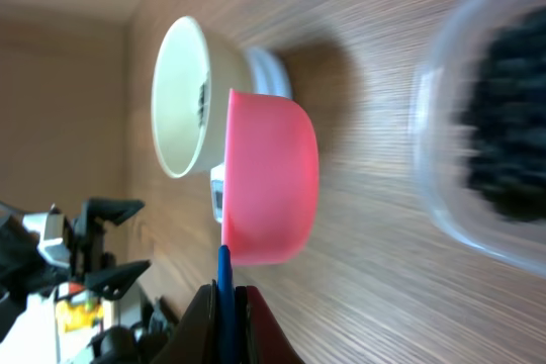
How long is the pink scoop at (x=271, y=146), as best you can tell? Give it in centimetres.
6.4

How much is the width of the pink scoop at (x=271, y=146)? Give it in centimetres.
3.5

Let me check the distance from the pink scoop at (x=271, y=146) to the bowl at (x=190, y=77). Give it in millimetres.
336

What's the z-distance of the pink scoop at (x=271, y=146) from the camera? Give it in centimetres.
12.0

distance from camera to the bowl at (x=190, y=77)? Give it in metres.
0.426

